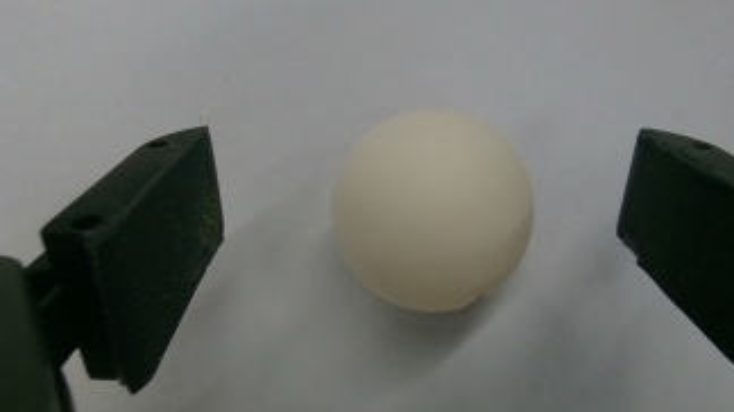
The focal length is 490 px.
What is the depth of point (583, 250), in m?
0.116
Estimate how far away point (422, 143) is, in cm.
8.6
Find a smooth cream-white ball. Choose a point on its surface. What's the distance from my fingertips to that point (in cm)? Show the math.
Where the fingertips would meet: at (410, 175), depth ≈ 10.8 cm
Smooth cream-white ball: at (433, 189), depth ≈ 8.4 cm
Ahead = object depth - fingertip depth = 8.4 - 10.8 = -2.4 cm
Right of the fingertips ≈ 0.3 cm
Down from the fingertips ≈ 0.3 cm
Straight-line distance = √(ahead² + right² + down²) = √((-2.4)² + 0.3² + 0.3²) = 2.4 cm
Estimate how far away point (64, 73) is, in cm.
12.8
